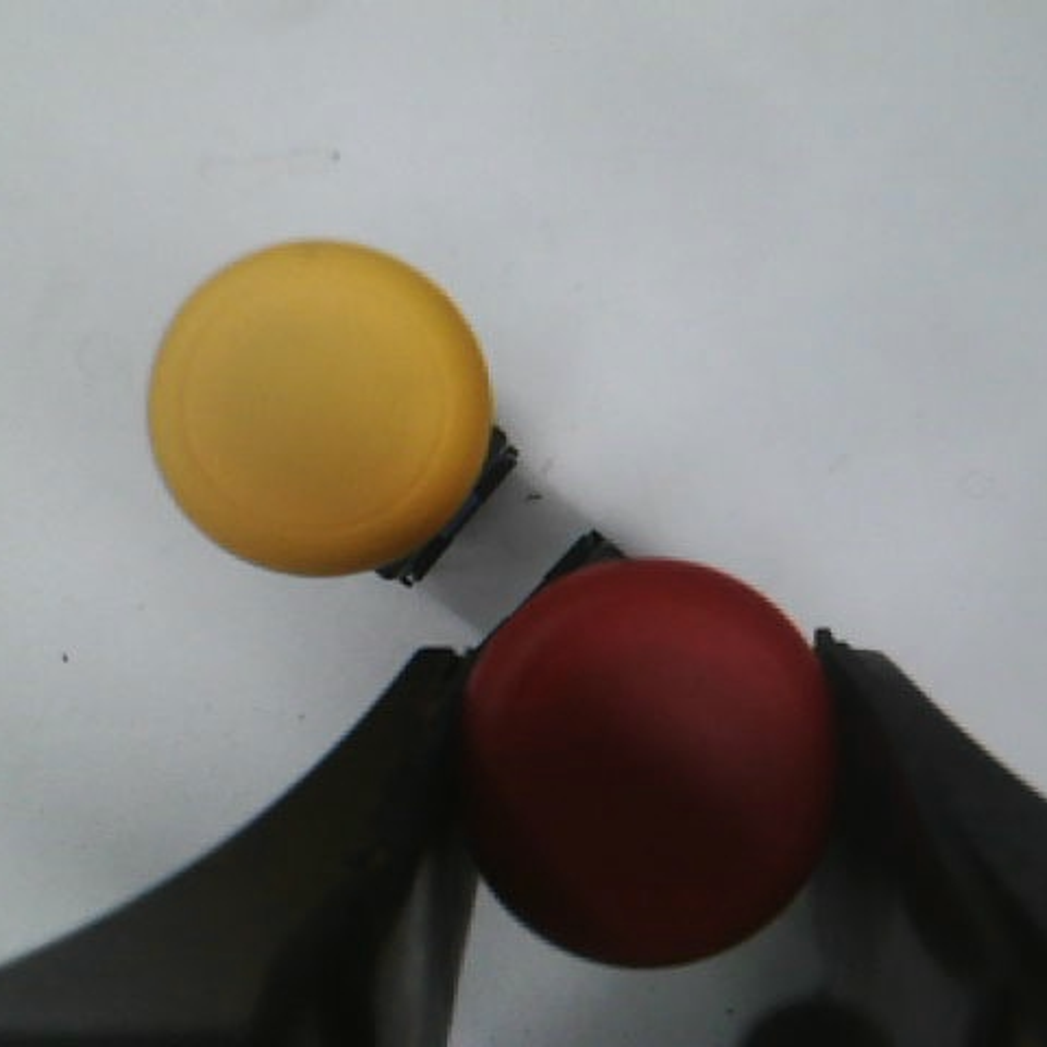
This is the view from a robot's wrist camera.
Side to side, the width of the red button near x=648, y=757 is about 1.5 inches.
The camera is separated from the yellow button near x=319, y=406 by 4.7 inches.
